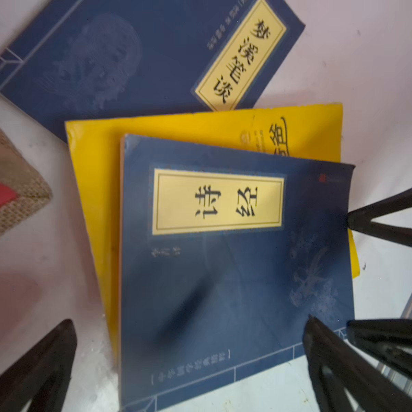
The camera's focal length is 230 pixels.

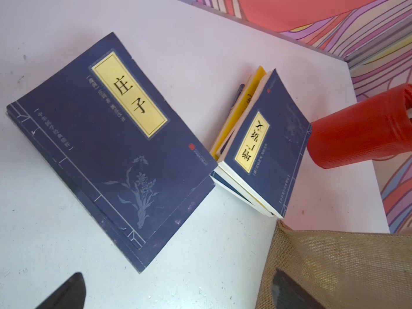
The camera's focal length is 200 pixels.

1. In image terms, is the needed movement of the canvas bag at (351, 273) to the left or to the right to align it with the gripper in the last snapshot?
left
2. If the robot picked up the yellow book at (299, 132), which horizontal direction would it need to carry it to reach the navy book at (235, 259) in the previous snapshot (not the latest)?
left
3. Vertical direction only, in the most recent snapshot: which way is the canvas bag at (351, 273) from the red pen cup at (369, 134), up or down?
down
